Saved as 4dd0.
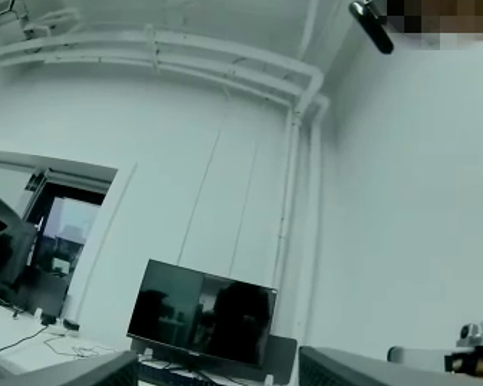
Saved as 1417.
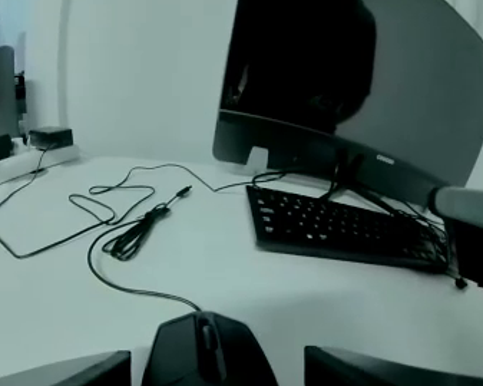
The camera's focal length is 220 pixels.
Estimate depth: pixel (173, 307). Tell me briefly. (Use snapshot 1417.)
Estimated at 5.0 inches.
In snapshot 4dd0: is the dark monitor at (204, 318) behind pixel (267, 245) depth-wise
no
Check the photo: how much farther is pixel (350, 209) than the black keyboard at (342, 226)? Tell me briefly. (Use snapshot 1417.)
2.2 inches farther.
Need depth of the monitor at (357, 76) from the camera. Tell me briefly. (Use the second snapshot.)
The depth is 12.8 inches.
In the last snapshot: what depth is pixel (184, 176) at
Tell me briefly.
Around 14.5 inches.
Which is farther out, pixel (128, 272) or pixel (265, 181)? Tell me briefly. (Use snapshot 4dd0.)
Farther: pixel (265, 181)
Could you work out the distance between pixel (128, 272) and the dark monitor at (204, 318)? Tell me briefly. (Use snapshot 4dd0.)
They're about 21.1 inches apart.
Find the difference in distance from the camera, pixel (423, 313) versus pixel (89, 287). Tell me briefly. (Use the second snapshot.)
Pixel (423, 313) sits 1.6 inches further back.
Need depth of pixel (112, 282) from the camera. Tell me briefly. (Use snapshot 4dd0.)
38.7 inches, roughly.
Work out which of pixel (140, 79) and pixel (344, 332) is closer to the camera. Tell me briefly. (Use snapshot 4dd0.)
Pixel (344, 332), I think.
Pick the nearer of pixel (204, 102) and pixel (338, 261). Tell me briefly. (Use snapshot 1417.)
It looks like pixel (338, 261) is nearer.
